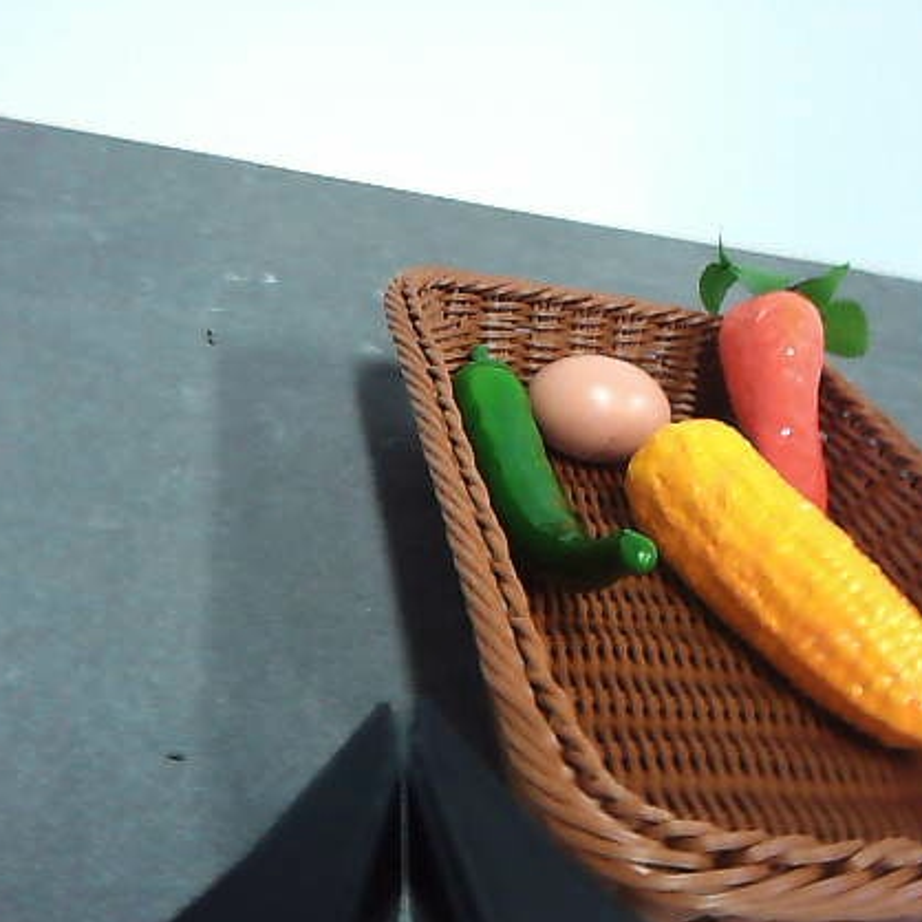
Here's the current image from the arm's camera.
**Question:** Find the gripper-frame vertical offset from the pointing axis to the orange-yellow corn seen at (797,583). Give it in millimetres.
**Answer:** Down 63 mm

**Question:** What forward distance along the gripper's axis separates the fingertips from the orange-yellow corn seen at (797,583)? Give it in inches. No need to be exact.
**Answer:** 7 in

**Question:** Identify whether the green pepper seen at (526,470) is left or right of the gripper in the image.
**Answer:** Right

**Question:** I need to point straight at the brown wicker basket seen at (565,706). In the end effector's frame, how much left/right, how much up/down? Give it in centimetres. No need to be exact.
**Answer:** Right 3 cm, then down 5 cm

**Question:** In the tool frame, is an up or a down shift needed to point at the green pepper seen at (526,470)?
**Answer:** Down

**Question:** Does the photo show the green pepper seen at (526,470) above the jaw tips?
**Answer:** Yes

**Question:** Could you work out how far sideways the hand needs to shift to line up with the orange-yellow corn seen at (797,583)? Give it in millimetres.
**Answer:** Right 119 mm

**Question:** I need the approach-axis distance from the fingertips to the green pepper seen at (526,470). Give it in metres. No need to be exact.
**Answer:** 0.22 m

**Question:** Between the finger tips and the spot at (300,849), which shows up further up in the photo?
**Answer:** The finger tips

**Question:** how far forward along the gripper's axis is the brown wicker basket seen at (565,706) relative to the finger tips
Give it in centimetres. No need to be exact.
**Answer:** 8 cm

